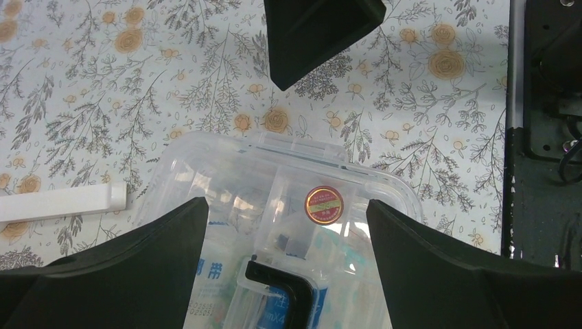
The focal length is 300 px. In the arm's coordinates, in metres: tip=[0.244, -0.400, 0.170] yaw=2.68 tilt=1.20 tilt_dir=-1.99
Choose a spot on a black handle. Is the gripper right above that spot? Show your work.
Black handle: at (261, 273)
Where the gripper would land: (294, 214)
Gap right in the image: about -0.017 m
Gap up in the image: about -0.033 m
Image right, in the arm's axes = (cos(yaw), sin(yaw)) = (cos(2.68), sin(2.68)) = (-0.895, 0.445)
Image up, in the arm's axes = (-sin(yaw), cos(yaw)) = (-0.445, -0.895)
Move = gap right * image right + gap up * image up = -0.017 * (-0.895, 0.445) + (-0.033) * (-0.445, -0.895) = (0.030, 0.022) m
New position = tip + move = (0.244, -0.400) + (0.030, 0.022) = (0.274, -0.378) m
Distance to move = sqrt(0.030^2 + 0.022^2) = 0.037 m
Lined up (within 0.02 m)? 0.037 >= 0.02, so no
